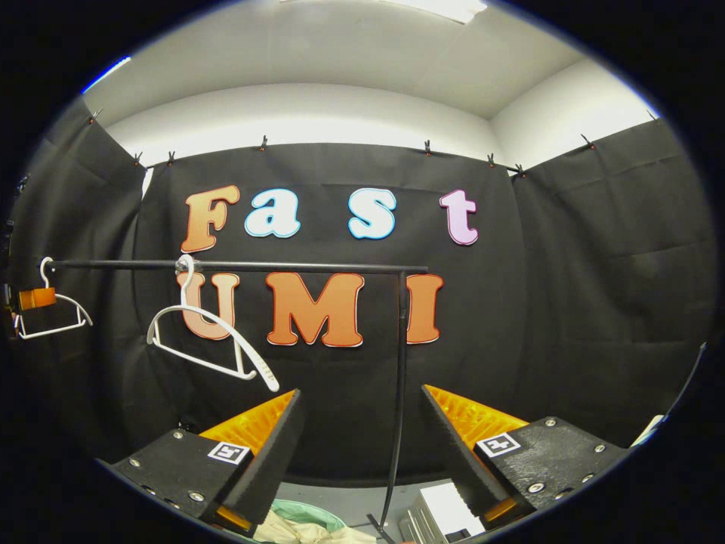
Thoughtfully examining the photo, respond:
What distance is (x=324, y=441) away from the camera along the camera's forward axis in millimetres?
841

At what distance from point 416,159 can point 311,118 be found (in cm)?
77.7

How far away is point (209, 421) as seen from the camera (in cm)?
76.2

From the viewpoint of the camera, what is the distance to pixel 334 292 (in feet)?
3.102

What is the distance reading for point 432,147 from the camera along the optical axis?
1.117 metres

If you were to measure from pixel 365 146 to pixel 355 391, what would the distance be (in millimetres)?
1285

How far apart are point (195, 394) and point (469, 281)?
1.405 meters

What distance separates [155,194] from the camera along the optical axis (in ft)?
2.768

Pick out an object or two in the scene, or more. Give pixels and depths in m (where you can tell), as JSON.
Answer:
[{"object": "black clothes rail", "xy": [238, 267], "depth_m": 0.383}, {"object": "plain white ceiling", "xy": [321, 68]}]

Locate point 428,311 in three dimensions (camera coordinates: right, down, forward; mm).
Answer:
(284, 191, 995)

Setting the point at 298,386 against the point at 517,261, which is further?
the point at 517,261

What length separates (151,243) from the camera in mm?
811

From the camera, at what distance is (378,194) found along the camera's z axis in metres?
1.008

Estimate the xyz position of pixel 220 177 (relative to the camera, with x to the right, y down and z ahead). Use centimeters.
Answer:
(-67.5, -52.3, 92.9)

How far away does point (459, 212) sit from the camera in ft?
3.472

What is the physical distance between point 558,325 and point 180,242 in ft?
6.316

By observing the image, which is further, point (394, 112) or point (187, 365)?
point (394, 112)

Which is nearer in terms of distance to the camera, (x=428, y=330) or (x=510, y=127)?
(x=428, y=330)
